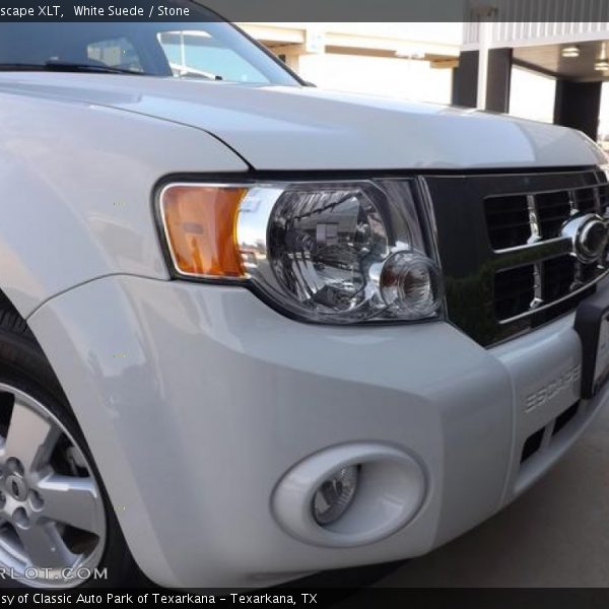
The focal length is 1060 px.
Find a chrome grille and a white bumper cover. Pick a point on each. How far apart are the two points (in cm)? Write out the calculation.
Chrome grille: pixel (520, 247), depth ≈ 206.7 cm
White bumper cover: pixel (292, 404), depth ≈ 170.3 cm
Difference in the image plane ≈ 51.4 cm
Depth difference = 206.7 - 170.3 = 36.4 cm
Total distance = sqrt(difference in the image plane^2 + depth difference^2) = sqrt(51.4^2 + 36.4^2) = 63.0 cm
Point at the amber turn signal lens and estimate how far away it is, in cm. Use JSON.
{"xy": [203, 228], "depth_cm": 174.8}
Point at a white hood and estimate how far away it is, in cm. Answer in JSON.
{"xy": [315, 124], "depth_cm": 188.2}
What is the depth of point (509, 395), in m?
1.89
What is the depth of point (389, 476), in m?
1.83
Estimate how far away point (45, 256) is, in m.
1.80
